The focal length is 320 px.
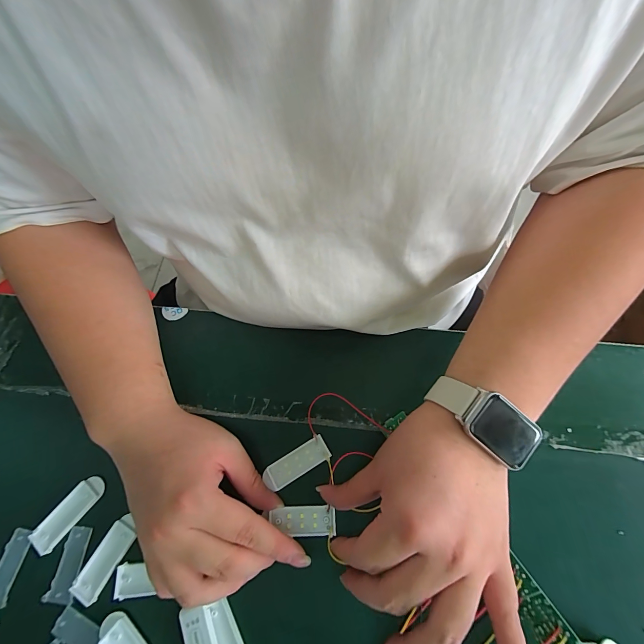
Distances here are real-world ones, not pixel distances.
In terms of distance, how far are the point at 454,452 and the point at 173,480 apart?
0.178 m

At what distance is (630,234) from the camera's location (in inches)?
7.61

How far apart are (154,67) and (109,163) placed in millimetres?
62

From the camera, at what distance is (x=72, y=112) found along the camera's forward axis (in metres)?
0.162

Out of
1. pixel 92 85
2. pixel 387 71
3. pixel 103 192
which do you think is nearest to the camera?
pixel 387 71

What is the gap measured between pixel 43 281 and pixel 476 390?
337mm

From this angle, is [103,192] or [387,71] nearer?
[387,71]

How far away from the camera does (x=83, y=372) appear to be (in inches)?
9.96

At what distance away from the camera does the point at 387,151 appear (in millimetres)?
154

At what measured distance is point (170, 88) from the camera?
5.97 inches

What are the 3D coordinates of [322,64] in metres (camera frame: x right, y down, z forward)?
(0.000, -0.107, 0.133)

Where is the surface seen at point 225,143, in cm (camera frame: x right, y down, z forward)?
(-5.2, -9.6, 17.1)

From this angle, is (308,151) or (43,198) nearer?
(308,151)

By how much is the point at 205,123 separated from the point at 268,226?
0.070 metres

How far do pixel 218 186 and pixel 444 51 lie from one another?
0.425 feet

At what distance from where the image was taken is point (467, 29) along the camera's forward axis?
0.119 metres

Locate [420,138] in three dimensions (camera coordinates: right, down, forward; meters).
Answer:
(0.045, -0.084, 0.147)

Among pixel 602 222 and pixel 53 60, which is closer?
pixel 53 60

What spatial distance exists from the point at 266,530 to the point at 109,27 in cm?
27.7

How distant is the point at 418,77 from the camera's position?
0.427ft

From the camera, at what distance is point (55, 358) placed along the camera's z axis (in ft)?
0.865

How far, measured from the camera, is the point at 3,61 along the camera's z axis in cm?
15.3

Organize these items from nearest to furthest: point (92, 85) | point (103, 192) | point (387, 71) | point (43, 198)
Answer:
1. point (387, 71)
2. point (92, 85)
3. point (103, 192)
4. point (43, 198)
